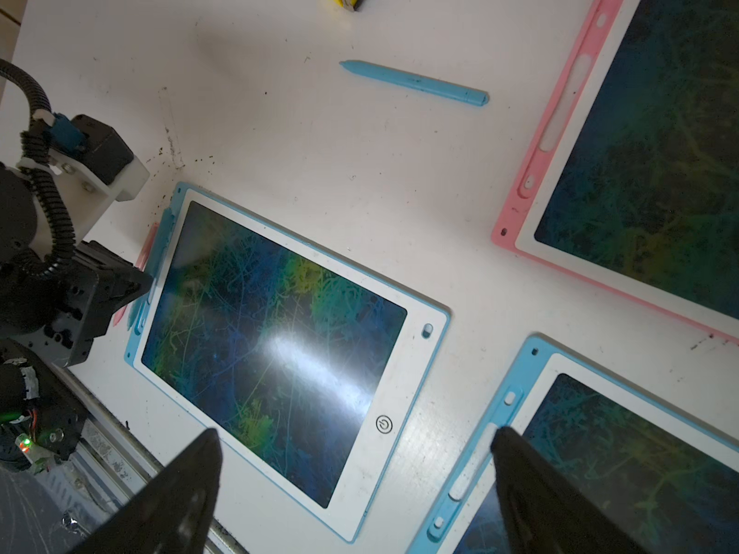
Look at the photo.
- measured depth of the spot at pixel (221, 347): 283 mm
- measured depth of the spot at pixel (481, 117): 226 mm
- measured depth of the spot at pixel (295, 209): 263 mm
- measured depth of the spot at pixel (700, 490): 191 mm
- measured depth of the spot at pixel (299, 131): 263 mm
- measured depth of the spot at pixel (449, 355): 230 mm
